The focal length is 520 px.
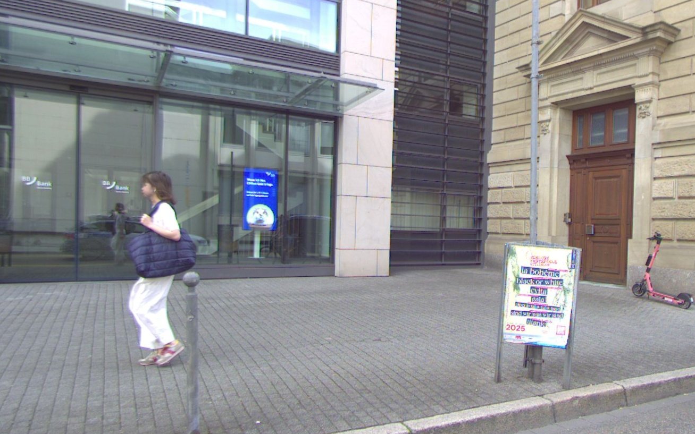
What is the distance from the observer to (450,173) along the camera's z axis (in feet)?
44.9

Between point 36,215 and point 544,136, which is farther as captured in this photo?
point 36,215

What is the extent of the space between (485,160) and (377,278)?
16.9ft

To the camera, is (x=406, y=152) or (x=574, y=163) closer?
(x=574, y=163)

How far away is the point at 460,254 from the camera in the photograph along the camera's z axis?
45.8 feet

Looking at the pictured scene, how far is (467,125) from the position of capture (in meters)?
13.8

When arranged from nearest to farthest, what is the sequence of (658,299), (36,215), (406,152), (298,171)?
(658,299), (406,152), (36,215), (298,171)

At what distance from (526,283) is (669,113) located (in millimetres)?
7210

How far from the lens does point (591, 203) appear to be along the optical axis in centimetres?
1159

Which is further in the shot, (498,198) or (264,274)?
(498,198)

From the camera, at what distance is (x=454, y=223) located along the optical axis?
1454cm

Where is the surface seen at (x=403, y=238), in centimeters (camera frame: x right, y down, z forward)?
(145, 52, 1322)

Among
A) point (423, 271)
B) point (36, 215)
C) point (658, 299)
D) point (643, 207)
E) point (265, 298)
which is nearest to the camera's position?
point (265, 298)

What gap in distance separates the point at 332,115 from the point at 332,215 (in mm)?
2112

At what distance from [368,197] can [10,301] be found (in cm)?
657

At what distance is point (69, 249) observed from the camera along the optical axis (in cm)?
982

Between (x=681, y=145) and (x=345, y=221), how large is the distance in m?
6.82

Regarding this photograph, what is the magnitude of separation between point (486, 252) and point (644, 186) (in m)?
4.72

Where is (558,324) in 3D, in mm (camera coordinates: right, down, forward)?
(2774, 1355, 6566)

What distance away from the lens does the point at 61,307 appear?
7.23 m

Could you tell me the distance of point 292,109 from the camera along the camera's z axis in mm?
11143

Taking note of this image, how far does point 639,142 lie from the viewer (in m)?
9.87

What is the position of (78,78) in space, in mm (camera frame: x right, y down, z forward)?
(-4520, -2253, 9646)
